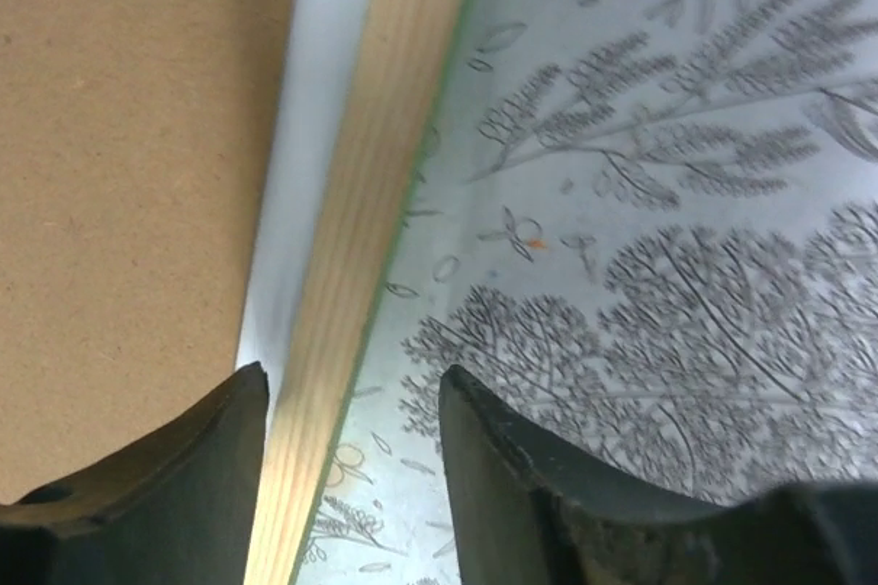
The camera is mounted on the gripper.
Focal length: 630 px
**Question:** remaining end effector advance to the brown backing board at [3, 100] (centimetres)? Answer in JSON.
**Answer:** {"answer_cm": 4.3}

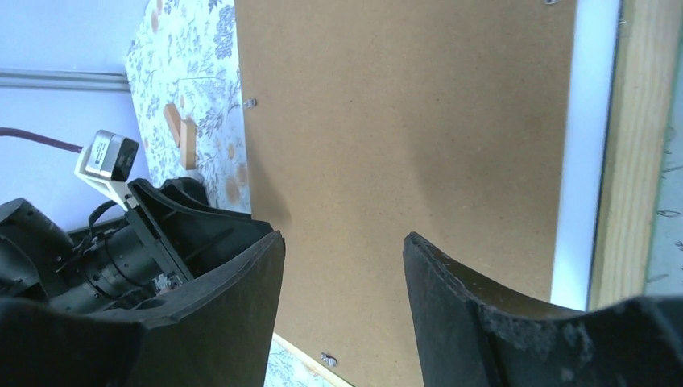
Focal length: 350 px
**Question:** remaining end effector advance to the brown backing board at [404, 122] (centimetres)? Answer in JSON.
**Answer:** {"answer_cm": 10.8}

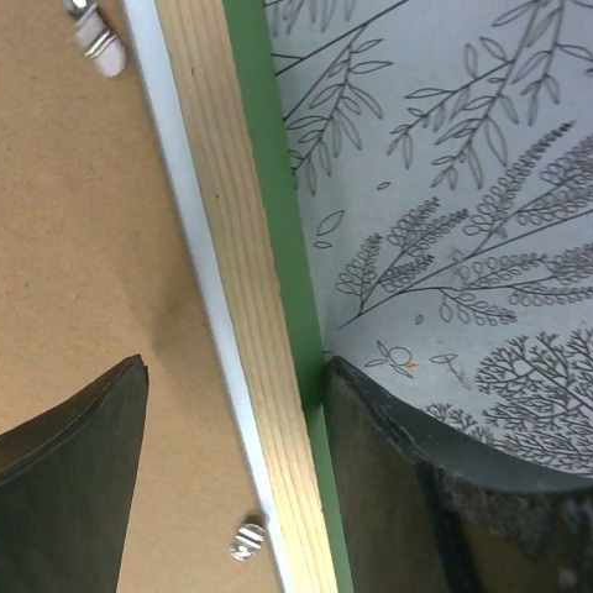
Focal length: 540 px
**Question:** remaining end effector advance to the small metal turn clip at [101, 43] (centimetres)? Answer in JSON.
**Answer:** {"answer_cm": 4.6}

